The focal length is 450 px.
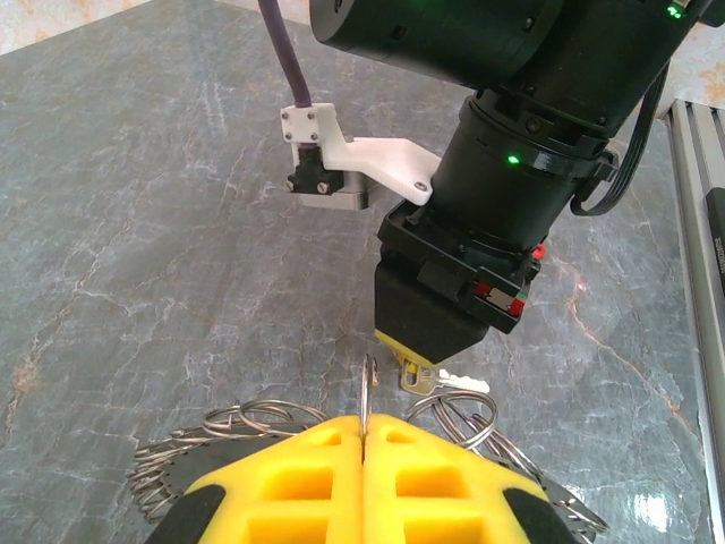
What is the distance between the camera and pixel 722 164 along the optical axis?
0.47 meters

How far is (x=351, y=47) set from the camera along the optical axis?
12.5 cm

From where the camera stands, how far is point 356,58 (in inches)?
22.15

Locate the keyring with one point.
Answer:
(151, 473)

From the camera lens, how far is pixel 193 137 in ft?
1.35

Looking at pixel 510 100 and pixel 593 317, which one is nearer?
pixel 510 100

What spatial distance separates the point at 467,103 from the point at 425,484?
0.463ft

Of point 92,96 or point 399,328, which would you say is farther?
point 92,96

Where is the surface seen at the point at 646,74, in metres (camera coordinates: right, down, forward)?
(0.090, -0.062, 0.137)

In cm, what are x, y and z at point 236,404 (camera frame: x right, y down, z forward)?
(-6.6, 7.1, 24.2)

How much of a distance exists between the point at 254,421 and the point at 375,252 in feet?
0.48

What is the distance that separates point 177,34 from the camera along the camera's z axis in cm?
56.4

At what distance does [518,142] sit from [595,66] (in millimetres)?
31

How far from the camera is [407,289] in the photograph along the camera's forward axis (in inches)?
7.88

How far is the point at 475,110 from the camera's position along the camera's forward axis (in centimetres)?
16.1

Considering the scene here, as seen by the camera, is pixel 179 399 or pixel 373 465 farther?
pixel 179 399

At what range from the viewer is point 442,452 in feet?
0.24

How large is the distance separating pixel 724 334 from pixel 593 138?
9.90 inches
